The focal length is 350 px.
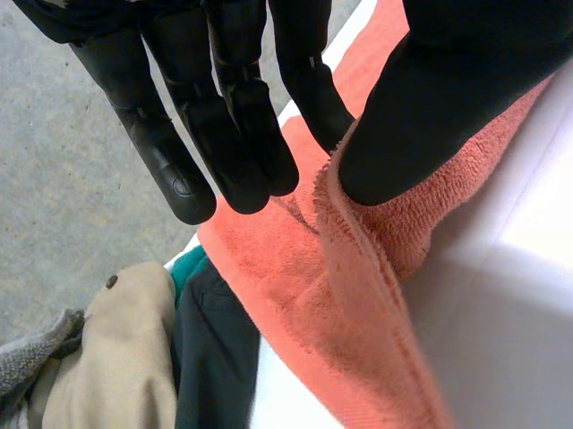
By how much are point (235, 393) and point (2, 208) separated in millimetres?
526

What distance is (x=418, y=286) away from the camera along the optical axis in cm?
17.9

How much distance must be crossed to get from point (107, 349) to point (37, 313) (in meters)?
0.459

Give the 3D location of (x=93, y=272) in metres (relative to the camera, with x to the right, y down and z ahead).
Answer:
(-0.329, 0.093, 0.593)

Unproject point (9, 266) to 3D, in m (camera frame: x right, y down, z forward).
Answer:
(-0.434, 0.077, 0.544)

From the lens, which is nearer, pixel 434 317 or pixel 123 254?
pixel 434 317

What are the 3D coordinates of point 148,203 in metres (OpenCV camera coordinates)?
(-0.244, -0.025, 0.615)

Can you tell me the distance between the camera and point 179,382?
206 millimetres

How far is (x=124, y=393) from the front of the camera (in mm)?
195

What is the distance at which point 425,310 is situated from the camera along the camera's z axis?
6.69 inches

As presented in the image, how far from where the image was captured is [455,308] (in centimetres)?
16.0

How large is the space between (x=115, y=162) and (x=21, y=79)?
170 millimetres

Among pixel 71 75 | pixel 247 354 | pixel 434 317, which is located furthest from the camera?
pixel 71 75

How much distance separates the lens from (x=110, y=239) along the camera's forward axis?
59.8 cm

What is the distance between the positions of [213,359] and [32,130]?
51.4 centimetres

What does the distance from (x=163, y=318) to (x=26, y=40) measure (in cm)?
52.1

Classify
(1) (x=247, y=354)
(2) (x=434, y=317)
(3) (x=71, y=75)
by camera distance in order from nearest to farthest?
1. (2) (x=434, y=317)
2. (1) (x=247, y=354)
3. (3) (x=71, y=75)

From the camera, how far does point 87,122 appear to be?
1.838 ft

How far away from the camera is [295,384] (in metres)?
0.211

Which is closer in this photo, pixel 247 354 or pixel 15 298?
pixel 247 354

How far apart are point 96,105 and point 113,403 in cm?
51.0

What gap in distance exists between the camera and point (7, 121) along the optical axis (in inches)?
20.42

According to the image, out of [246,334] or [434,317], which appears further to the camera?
[246,334]
